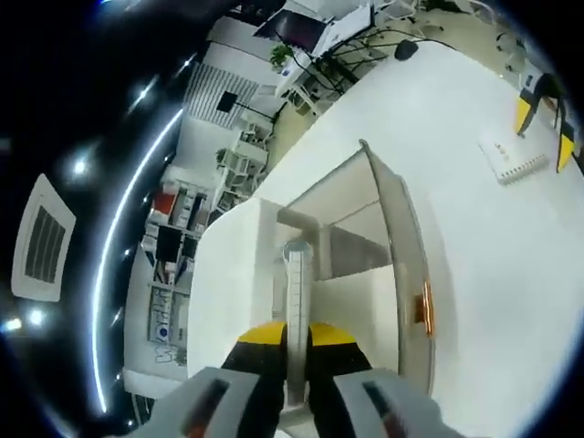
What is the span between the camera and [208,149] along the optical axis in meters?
4.88

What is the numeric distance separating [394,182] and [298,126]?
3.26 meters

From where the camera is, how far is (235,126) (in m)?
4.40

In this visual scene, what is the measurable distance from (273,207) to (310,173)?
1.396 ft

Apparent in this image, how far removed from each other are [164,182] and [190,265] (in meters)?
2.56

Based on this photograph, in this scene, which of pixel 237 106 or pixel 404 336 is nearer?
pixel 404 336

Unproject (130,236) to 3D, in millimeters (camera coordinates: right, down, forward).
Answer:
(-4042, 125, 3428)

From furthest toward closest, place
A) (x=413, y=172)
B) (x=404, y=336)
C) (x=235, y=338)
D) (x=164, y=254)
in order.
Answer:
(x=164, y=254) > (x=413, y=172) > (x=235, y=338) > (x=404, y=336)

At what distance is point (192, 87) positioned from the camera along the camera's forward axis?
3.23 metres

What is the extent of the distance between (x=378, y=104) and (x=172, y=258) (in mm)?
3077

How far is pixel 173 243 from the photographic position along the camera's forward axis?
2407mm

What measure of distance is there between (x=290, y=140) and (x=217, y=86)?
2.72m

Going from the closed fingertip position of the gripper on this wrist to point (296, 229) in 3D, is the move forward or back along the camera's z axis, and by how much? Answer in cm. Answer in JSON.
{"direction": "forward", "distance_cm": 7.3}

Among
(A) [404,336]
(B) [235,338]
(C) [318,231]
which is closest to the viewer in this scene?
(A) [404,336]

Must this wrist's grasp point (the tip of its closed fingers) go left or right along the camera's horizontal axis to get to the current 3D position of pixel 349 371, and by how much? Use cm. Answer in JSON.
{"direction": "right", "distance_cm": 2.2}

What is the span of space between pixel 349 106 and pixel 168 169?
19.445ft

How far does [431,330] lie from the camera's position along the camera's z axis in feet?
0.24

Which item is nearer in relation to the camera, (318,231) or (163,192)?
(318,231)

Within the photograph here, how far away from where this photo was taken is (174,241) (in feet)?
7.86

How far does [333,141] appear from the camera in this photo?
517 mm

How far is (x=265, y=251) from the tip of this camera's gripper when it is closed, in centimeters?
5.9

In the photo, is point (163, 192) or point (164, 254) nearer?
point (164, 254)

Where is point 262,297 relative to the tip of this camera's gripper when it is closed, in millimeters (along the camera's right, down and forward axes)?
(-25, 3, 24)

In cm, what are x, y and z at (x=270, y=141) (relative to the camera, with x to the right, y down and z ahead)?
(-57.6, -205.2, 403.9)

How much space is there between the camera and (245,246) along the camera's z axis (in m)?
0.17

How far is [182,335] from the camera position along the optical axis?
11.961 ft

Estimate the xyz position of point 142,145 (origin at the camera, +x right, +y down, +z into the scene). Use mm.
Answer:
(-3169, -1785, 2735)
